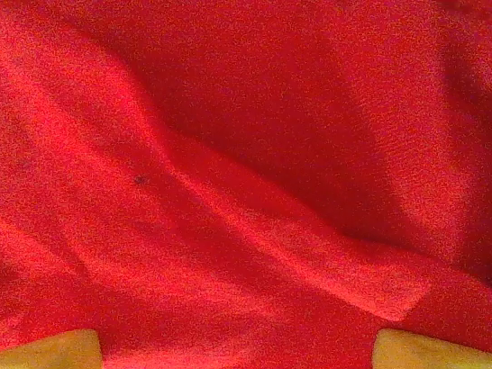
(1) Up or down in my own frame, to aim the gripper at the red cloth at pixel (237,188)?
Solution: Up.
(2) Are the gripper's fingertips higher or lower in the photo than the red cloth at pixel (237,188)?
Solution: Lower.
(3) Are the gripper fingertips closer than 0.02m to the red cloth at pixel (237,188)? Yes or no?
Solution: No.
